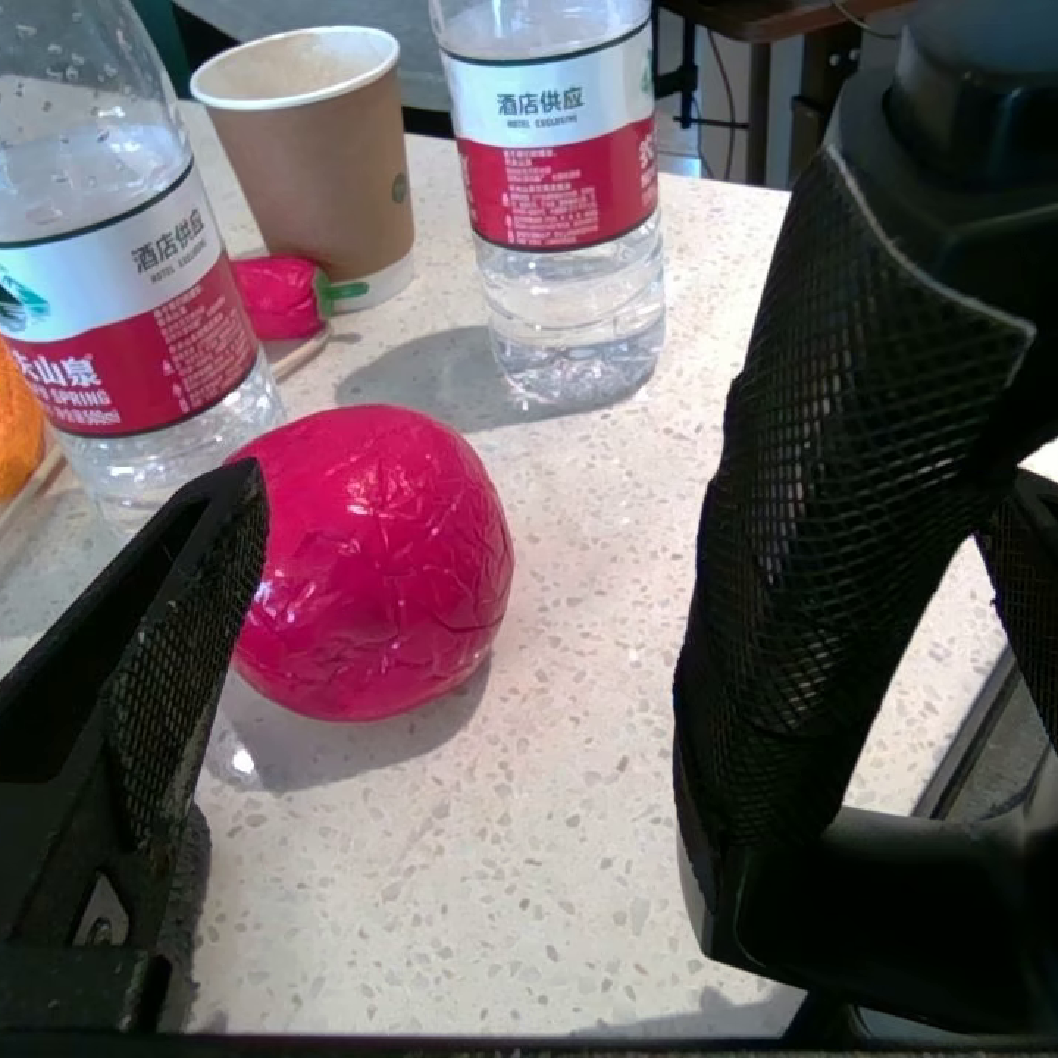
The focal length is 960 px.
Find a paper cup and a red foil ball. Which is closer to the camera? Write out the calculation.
Paper cup: at (316, 140), depth: about 35.2 cm
Red foil ball: at (375, 560), depth: about 21.2 cm
Depths: 21.2 < 35.2
Closer to the camera: red foil ball
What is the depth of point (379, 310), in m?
0.41
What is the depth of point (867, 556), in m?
0.08
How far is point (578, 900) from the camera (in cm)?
21.7
